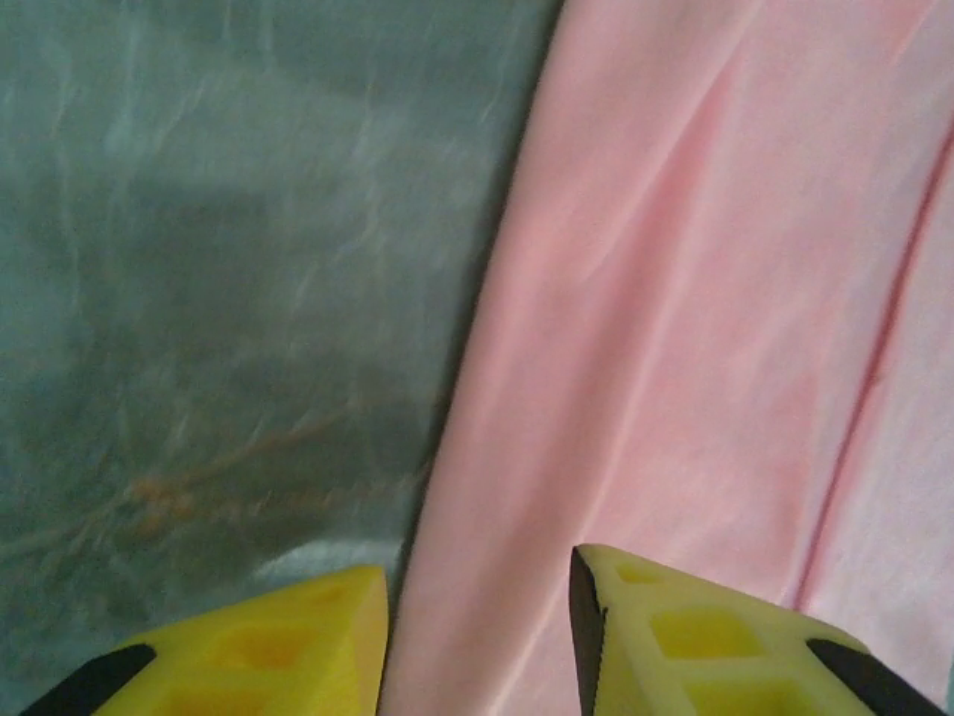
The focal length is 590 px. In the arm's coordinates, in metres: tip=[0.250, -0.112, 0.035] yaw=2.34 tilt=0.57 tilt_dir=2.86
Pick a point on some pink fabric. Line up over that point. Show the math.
Pink fabric: pixel (707, 381)
Where the gripper would land: (416, 517)
Gap right in the image ≈ 0.076 m
Gap up in the image ≈ 0.020 m
Image right, in the arm's axes = (cos(yaw), sin(yaw)) = (cos(2.34), sin(2.34)) = (-0.696, 0.718)
Image up, in the arm's axes = (-sin(yaw), cos(yaw)) = (-0.718, -0.696)
Move = gap right × image right + gap up × image up = 0.076 × (-0.696, 0.718) + 0.020 × (-0.718, -0.696) = (-0.067, 0.041) m
Goal = tip + move = (0.250, -0.112) + (-0.067, 0.041) = (0.183, -0.071) m
Distance to move = √((-0.067)² + 0.041²) = 0.079 m
Lined up before moving (within 0.02 m)? 0.079 ≥ 0.02, so no
